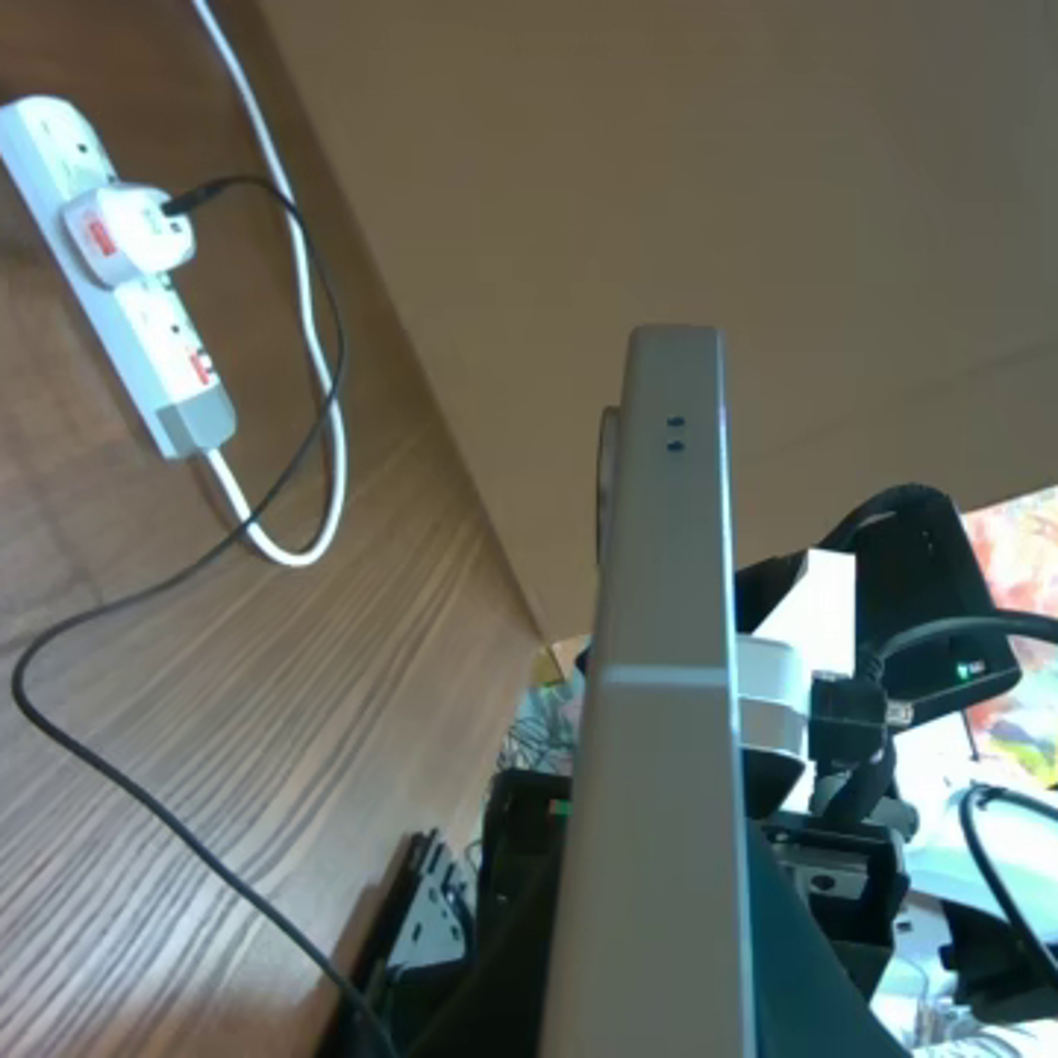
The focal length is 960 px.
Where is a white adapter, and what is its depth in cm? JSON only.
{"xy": [42, 136], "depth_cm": 50.0}
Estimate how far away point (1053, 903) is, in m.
0.421
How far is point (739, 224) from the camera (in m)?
0.900
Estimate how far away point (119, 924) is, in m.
0.438
